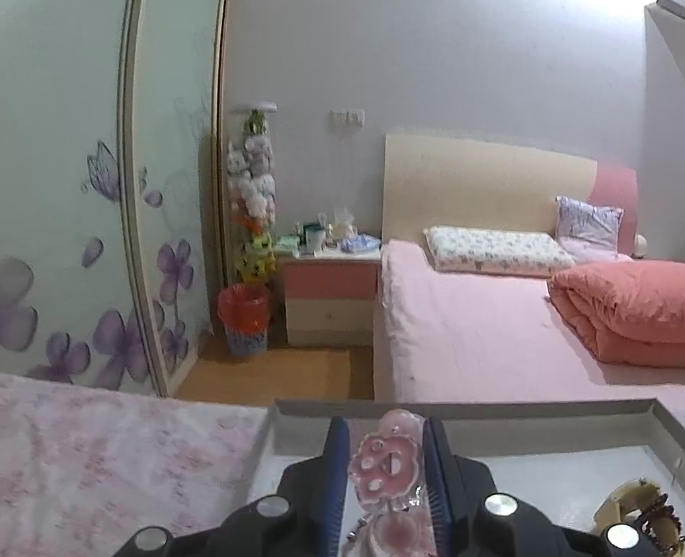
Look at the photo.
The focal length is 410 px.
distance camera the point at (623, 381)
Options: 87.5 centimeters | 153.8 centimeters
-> 87.5 centimeters
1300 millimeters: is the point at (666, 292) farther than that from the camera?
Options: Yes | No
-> No
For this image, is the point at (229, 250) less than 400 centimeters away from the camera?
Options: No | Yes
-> Yes
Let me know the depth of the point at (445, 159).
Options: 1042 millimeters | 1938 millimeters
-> 1938 millimeters
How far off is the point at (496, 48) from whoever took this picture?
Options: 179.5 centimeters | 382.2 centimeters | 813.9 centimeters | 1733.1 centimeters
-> 179.5 centimeters
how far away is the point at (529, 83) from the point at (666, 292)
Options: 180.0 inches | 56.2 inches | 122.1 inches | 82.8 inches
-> 56.2 inches
